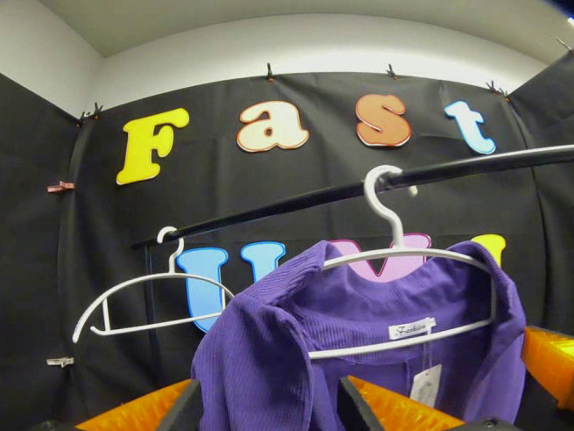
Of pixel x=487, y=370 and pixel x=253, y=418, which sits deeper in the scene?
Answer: Pixel x=487, y=370.
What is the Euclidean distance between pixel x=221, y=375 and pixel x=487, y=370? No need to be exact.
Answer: 28 cm.
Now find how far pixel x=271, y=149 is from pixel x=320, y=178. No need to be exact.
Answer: 20 cm.
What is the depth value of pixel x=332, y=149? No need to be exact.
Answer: 89 cm.
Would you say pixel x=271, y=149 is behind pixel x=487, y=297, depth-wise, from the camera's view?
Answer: Yes.
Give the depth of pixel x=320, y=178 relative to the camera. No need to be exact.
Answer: 86 cm.
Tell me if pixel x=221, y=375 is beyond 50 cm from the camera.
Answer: No.
